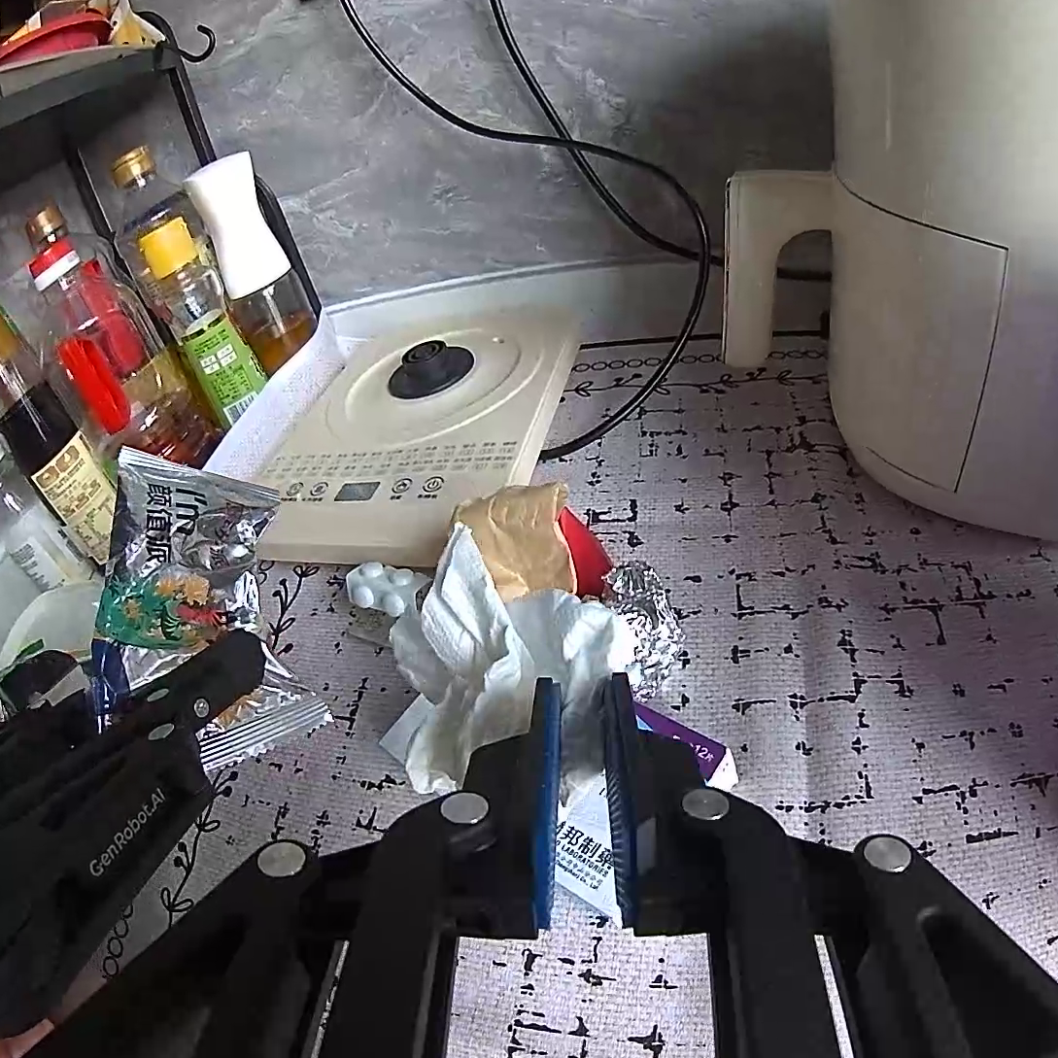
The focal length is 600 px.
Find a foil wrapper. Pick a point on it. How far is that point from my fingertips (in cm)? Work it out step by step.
Where the fingertips would meet: at (579, 702), depth ≈ 12.9 cm
Foil wrapper: at (631, 589), depth ≈ 20.4 cm
Forward = object depth - fingertip depth = 20.4 - 12.9 = 7.5 cm
Right of the fingertips ≈ 1.9 cm
Down from the fingertips ≈ -1.9 cm
Distance = √(forward² + right² + down²) = √(7.5² + 1.9² + (-1.9)²) = 8.0 cm
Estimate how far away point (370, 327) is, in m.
0.436
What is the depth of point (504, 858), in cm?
7.1
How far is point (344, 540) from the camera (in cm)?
26.8
